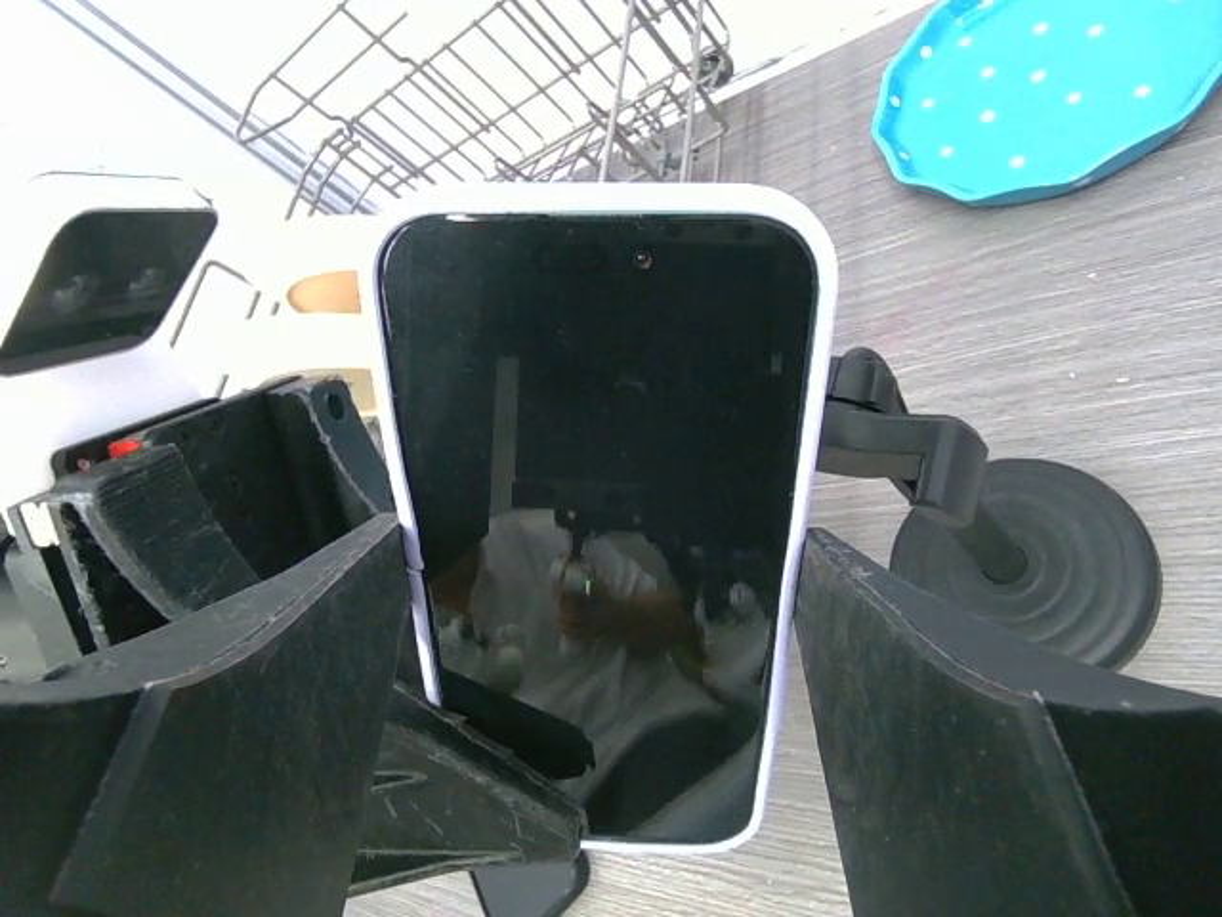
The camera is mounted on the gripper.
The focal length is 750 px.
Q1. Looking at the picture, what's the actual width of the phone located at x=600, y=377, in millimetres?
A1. A grasp on the phone located at x=600, y=377 requires a jaw opening of about 74 mm.

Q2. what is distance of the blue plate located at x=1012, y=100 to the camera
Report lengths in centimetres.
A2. Relative to the camera, the blue plate located at x=1012, y=100 sits at a depth of 44.2 cm.

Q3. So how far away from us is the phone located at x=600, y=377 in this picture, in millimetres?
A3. In camera coordinates, the phone located at x=600, y=377 has a depth of 125 mm.

